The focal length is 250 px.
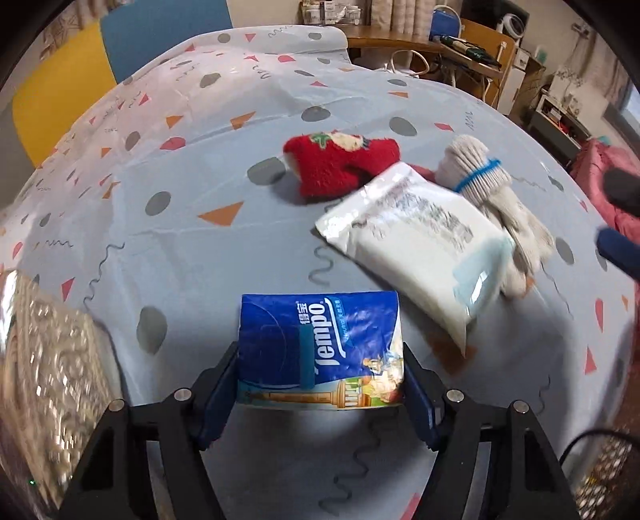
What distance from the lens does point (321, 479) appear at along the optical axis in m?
0.092

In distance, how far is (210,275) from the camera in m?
0.142

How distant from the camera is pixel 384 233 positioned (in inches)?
5.12

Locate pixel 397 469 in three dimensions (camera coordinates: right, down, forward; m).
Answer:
(0.040, 0.096, 0.093)

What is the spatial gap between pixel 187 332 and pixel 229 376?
0.059 m

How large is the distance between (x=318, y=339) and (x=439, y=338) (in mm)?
73

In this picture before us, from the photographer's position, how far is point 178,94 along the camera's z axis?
0.224 m

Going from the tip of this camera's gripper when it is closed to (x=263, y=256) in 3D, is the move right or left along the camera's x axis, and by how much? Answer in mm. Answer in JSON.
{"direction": "left", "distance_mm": 34}

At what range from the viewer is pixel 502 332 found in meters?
0.121

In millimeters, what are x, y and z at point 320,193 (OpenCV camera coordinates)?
(2, -57, 156)

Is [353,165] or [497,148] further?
[497,148]

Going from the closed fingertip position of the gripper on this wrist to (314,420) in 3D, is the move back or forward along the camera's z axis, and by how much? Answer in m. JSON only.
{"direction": "back", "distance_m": 0.023}

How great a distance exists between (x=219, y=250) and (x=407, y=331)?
0.409 feet

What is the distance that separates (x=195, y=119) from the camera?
22.0 cm

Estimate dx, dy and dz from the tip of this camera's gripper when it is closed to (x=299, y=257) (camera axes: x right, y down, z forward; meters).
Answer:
(-0.011, -0.048, 0.018)

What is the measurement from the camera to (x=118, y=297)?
0.443ft

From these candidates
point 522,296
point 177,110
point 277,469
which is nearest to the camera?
point 277,469

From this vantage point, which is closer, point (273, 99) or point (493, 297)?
point (493, 297)

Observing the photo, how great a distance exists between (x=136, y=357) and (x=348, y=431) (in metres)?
0.133

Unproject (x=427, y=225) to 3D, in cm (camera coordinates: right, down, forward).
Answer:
(5.9, -2.9, 12.1)

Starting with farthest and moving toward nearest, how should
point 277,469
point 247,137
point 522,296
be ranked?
point 247,137, point 522,296, point 277,469

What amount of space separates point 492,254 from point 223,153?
22.6cm

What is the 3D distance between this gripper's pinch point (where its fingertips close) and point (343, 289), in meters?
0.034

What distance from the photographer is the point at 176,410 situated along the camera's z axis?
62 mm

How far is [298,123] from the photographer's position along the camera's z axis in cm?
21.2

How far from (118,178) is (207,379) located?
0.884 ft

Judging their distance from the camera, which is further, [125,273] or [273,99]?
[273,99]
